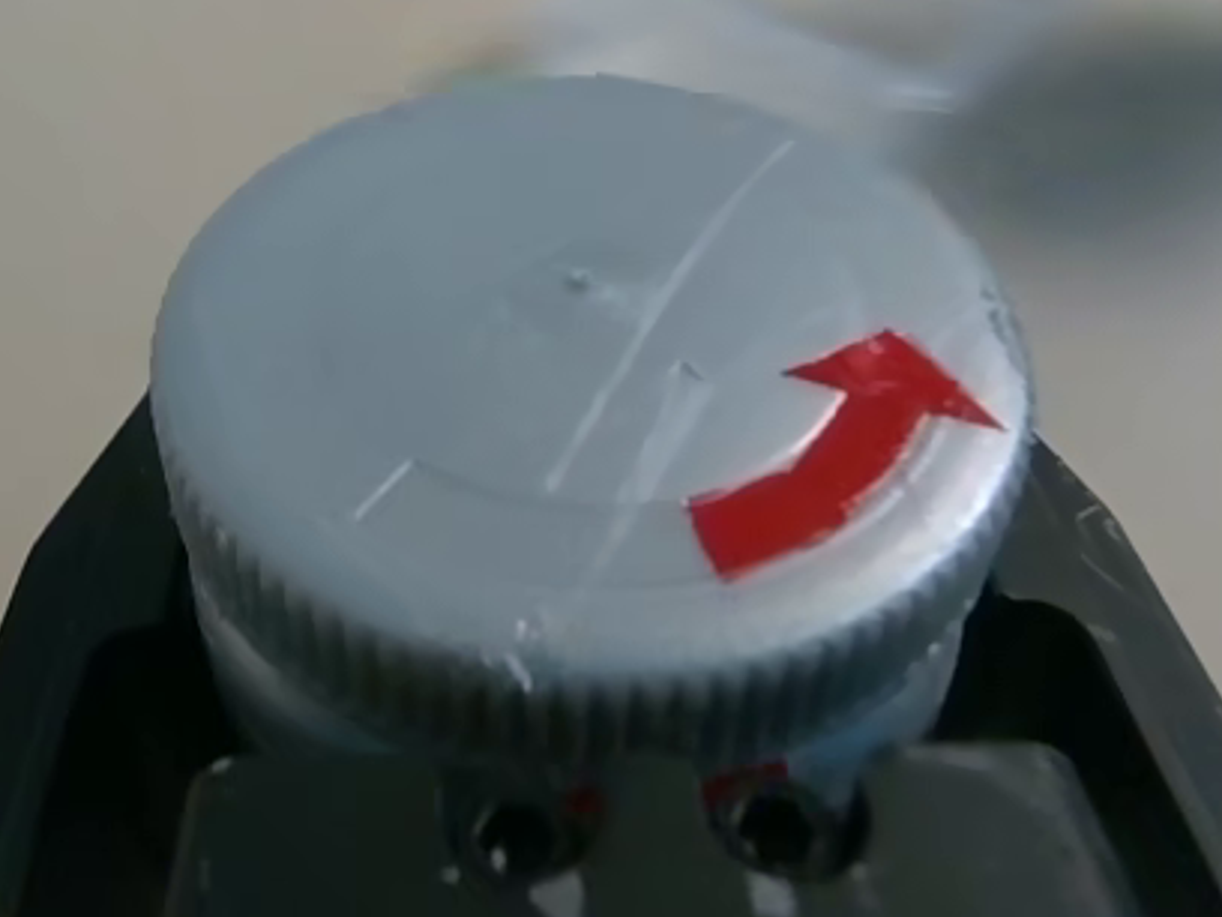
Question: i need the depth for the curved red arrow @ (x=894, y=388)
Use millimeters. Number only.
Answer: 74

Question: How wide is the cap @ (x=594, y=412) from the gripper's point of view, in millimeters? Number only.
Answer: 56

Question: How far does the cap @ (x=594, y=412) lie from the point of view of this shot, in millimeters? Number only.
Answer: 73

